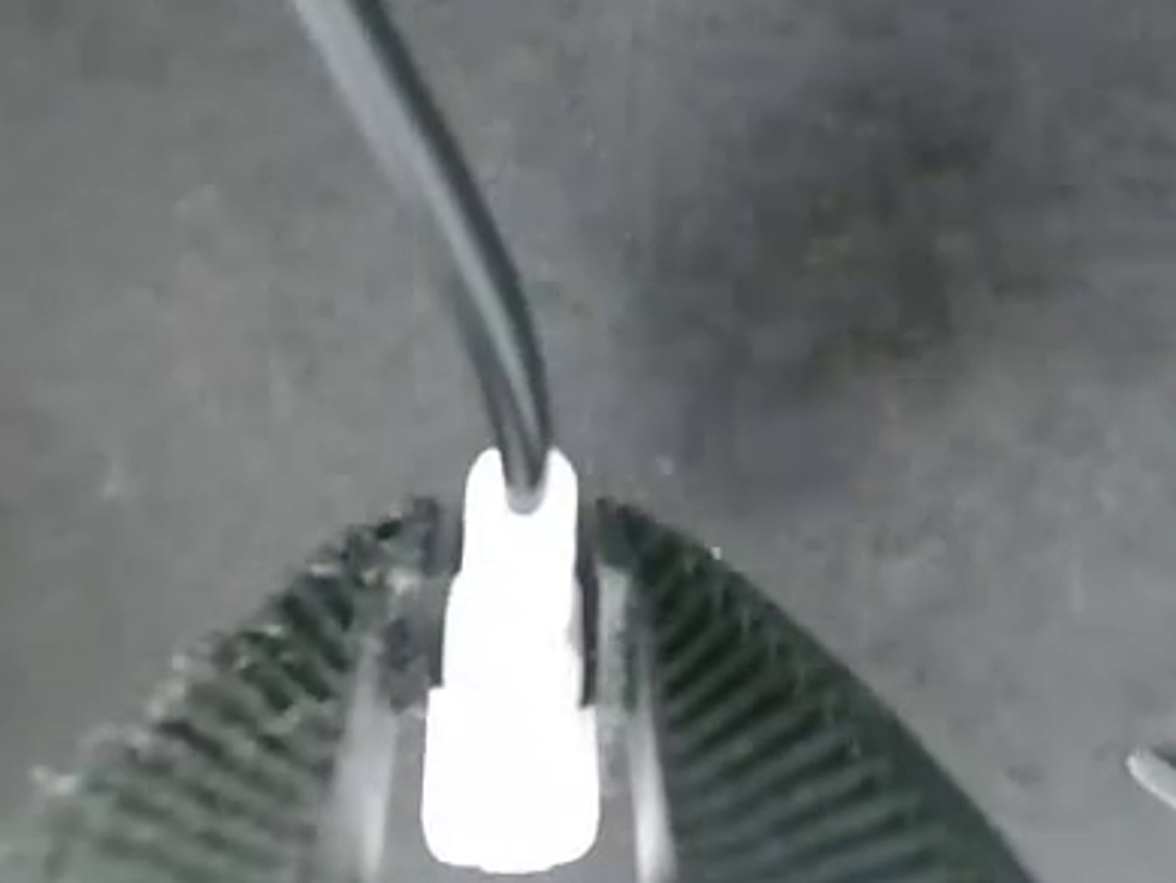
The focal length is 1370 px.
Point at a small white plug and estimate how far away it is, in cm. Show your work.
Location: (509, 715)
Opposite edges: (510, 509), (510, 872)
Size in the image = 872 − 509 = 363 px
True size ≈ 3.2 cm
Depth = focal length × true size ÷ size in the image = 1370 × 3.2 ÷ 363 = 12.1 cm
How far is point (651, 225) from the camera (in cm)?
13.1
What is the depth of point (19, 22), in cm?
11.8
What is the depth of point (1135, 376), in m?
0.14
